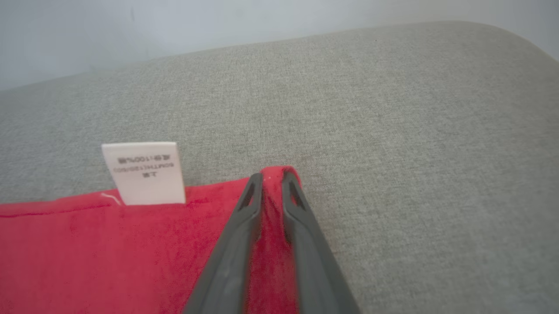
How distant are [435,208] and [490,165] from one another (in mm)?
45

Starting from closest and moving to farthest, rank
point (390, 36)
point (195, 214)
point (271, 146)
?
point (195, 214) < point (271, 146) < point (390, 36)

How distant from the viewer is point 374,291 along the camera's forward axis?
0.275 ft

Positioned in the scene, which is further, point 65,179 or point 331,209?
point 65,179

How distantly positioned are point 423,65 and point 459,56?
0.128 ft

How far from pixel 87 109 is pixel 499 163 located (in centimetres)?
28.9

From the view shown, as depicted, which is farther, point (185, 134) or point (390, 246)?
point (185, 134)

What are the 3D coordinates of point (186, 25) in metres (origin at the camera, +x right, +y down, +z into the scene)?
(-0.146, -0.227, 0.322)

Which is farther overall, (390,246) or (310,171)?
(310,171)

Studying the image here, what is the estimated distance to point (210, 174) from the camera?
0.388 ft

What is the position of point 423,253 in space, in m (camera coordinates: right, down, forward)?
(0.061, 0.034, 0.090)

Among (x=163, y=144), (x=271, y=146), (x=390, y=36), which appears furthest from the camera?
(x=390, y=36)

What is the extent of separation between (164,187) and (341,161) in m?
0.090

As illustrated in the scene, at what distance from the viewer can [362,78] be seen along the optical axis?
0.158 metres

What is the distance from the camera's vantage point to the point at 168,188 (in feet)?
0.323

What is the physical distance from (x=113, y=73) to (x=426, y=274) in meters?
0.297

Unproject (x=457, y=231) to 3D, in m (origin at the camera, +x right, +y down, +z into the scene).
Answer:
(0.079, 0.026, 0.093)

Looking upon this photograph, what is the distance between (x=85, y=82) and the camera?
20.6 centimetres

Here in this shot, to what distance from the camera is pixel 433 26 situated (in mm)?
209

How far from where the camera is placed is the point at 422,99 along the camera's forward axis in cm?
14.1

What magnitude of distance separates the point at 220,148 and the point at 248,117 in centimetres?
3.0

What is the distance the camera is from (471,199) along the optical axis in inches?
3.97

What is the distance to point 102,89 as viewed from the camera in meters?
0.190
